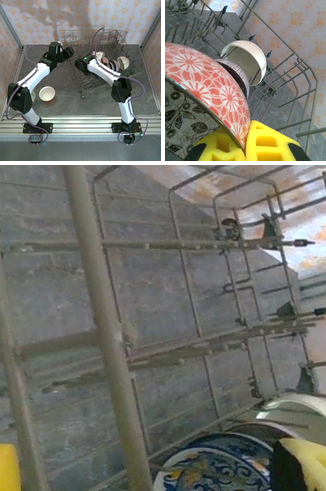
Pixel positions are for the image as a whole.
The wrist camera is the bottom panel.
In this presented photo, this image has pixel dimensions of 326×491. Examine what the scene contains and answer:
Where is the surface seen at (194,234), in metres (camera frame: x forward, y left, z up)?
(0.573, -0.040, 0.118)

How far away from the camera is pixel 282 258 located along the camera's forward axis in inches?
29.17

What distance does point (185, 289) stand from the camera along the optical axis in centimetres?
53.6

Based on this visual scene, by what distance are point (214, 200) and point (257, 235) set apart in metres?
0.086

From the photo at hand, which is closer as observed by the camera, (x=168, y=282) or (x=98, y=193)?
(x=98, y=193)

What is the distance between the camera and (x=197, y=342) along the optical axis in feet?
1.722

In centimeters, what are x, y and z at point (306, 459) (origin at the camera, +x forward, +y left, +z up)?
(8.3, -2.5, -2.3)

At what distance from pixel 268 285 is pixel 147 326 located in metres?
0.297

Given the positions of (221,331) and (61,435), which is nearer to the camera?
(61,435)

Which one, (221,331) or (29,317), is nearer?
(29,317)

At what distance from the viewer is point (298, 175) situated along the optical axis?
21.21 inches

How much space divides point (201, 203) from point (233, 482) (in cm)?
34.9

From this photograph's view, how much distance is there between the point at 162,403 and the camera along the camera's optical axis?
467 mm

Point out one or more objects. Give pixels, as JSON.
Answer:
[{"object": "rack", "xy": [89, 272]}]

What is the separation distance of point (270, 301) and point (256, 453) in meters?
0.353

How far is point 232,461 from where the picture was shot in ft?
1.256

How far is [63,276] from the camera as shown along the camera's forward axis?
398 mm

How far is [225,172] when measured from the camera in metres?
0.519
